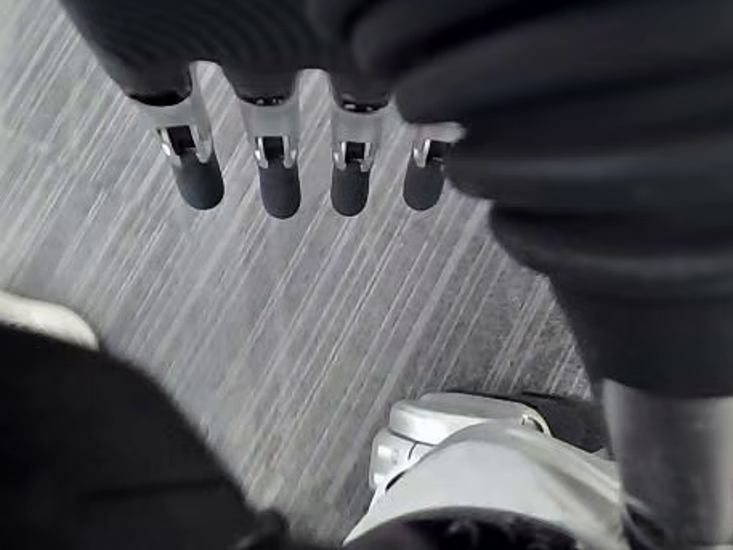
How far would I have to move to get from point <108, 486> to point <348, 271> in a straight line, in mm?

587 millimetres

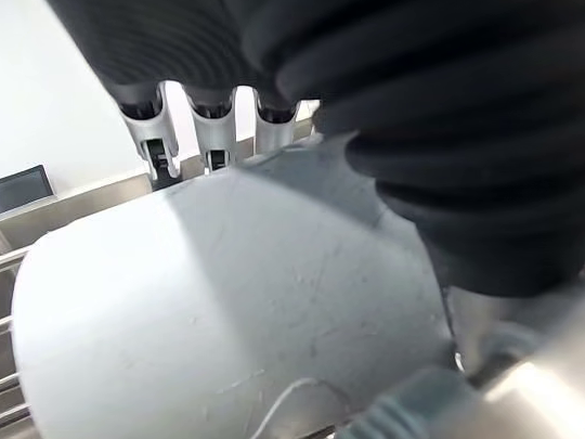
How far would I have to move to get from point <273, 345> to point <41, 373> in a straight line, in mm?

48 millimetres

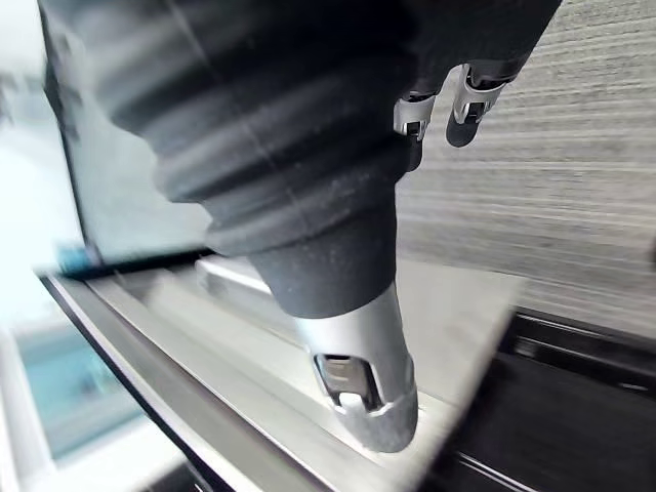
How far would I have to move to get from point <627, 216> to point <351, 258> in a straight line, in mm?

650 millimetres

